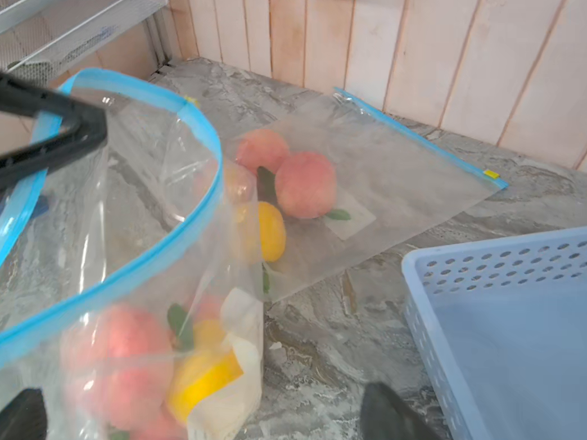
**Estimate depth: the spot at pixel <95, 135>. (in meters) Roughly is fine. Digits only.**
0.16

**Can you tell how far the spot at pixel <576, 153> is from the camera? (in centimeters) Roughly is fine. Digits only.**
53

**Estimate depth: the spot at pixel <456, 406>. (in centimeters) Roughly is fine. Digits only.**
31

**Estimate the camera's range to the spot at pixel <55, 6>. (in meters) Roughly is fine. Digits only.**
0.52

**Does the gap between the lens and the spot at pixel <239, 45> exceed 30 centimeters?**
Yes.

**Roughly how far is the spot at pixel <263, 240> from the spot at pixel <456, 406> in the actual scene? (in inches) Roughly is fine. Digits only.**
8

